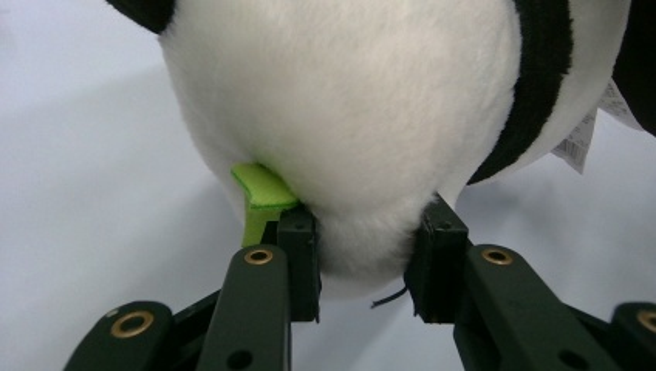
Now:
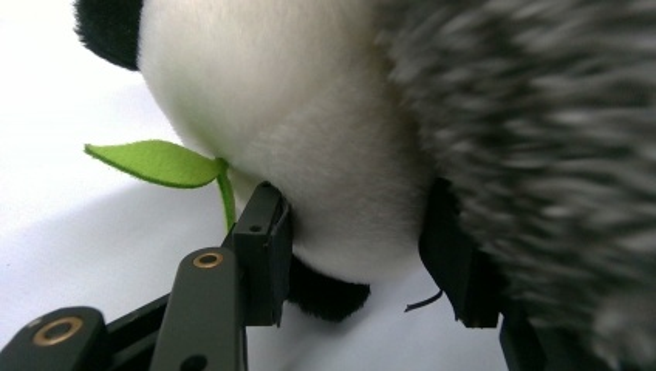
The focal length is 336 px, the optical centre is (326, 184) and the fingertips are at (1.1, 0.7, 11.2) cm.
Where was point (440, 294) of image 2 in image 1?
[403, 291]
